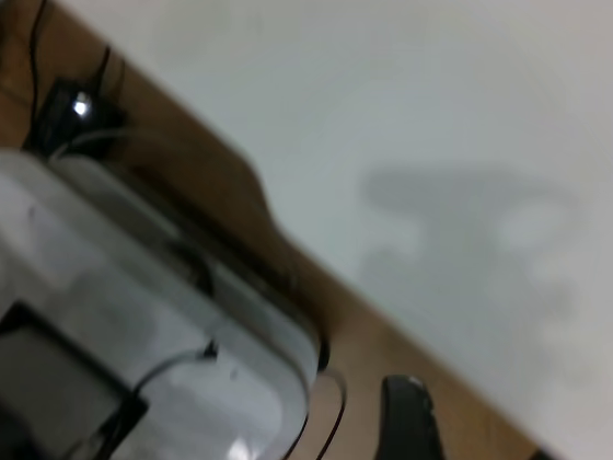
Point (x=324, y=125) to point (x=377, y=268), how far (centimetres)? Leave out the unit.
Answer:
10.4
what is distance of point (x=553, y=297) to the camera
Give it in centimetres. Leave out the unit.
Answer:
44.6
How far away from the viewer does point (x=511, y=219) sit (centimetres)? Leave out the unit.
Answer:
44.4
What's the range from the camera to point (x=591, y=171) (centimetres)? Leave out the unit.
Answer:
43.5
How far is point (x=467, y=193) from me, looking through this camera (centimetres)? Leave out the unit.
Answer:
44.5
Work out how far point (x=324, y=125) is from the camera's viewpoint. Give it in centimetres. Leave out the unit.
Answer:
45.1
Depth estimate for point (x=377, y=268), please. Give it in centimetres. Leave out the unit.
Answer:
45.7
